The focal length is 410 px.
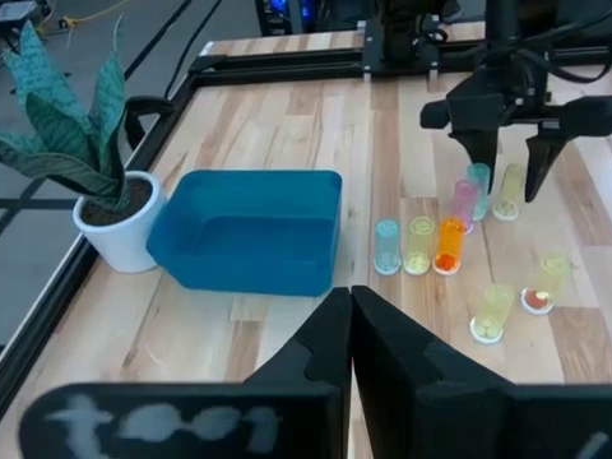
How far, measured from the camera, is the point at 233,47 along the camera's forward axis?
0.840 meters

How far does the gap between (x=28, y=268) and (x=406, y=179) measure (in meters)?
1.733

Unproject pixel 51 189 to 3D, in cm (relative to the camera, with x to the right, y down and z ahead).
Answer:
(-124.7, -19.7, 204.6)

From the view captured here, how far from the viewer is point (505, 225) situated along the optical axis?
1.452 ft

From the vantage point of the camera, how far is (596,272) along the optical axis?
15.27 inches

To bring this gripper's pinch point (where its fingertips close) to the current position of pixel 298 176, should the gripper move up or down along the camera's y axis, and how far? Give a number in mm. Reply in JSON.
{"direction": "up", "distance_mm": 77}

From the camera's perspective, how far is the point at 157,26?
333.6cm

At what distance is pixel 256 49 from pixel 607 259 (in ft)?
2.280

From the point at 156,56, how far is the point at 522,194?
3.073m

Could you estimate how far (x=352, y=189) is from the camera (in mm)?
515

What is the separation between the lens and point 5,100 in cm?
279.7

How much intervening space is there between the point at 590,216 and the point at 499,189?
0.321 ft

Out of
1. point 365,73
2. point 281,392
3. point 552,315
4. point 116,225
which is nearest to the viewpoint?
point 281,392

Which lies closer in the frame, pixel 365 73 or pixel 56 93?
pixel 56 93

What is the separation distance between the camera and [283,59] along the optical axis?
2.464ft

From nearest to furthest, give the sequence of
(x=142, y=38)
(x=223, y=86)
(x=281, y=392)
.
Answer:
(x=281, y=392) → (x=223, y=86) → (x=142, y=38)

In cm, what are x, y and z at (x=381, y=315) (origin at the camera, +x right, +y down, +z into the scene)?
(1.6, 1.8, 8.5)

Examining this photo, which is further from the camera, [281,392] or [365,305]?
[365,305]

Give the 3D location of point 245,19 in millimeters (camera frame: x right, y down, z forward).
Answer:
(-456, -1591, 3143)

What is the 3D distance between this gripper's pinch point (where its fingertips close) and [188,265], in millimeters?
322

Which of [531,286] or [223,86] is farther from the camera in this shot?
[223,86]

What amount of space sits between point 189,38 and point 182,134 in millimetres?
2867

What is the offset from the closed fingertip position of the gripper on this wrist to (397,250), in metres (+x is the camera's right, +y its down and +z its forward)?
(0.077, 0.001, 0.297)

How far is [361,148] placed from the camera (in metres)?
0.569

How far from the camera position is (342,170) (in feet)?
1.782

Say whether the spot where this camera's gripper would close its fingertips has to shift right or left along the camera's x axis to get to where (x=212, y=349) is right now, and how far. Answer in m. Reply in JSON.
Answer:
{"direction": "left", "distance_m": 0.101}

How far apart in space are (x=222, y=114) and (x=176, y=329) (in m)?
0.394
